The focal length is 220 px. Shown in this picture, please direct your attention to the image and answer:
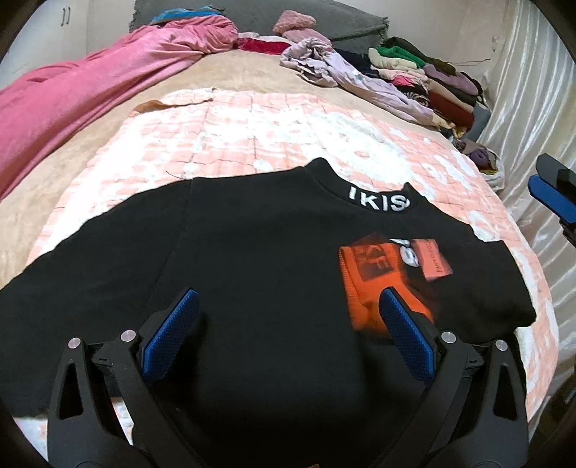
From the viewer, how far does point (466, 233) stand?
0.785 feet

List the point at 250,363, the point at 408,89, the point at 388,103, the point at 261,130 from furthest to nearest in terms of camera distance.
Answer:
the point at 408,89
the point at 388,103
the point at 261,130
the point at 250,363

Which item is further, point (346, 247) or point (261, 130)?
point (261, 130)

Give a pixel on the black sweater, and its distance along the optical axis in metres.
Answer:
(259, 274), 0.143 metres

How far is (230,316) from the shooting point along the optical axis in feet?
0.40

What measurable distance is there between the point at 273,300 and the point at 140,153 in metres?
0.24

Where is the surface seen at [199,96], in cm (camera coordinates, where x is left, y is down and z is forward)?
(17.8, -26.8, 36.2)

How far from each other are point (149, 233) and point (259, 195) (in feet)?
0.31

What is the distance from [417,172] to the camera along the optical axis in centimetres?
34.4

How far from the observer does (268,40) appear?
3.500 feet

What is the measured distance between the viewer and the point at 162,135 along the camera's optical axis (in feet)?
0.83

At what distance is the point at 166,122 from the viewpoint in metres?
0.28

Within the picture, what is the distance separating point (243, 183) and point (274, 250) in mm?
70

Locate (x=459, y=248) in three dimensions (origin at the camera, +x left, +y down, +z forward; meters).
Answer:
(-0.215, 0.024, 0.216)

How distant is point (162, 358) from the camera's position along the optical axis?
6.6 centimetres

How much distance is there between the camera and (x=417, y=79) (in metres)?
1.11

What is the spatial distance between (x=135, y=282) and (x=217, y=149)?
18.9 cm

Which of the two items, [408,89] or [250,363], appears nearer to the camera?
[250,363]
